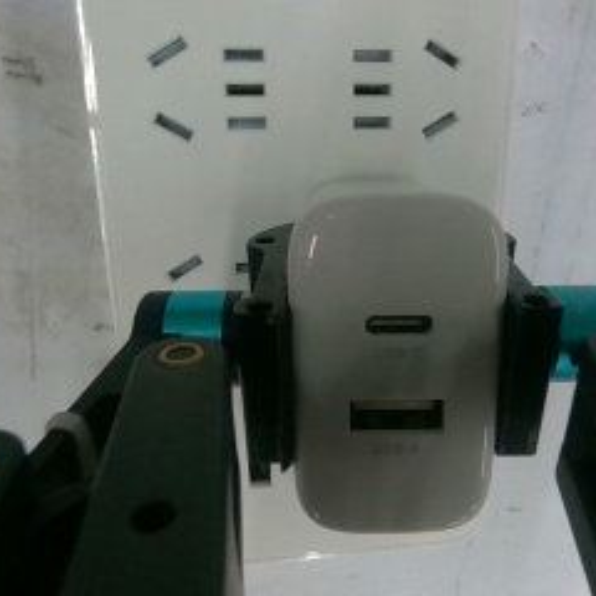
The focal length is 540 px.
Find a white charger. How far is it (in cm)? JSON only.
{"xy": [396, 244], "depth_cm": 8.5}
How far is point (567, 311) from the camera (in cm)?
9.2
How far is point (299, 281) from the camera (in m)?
0.087
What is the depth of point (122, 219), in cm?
11.0
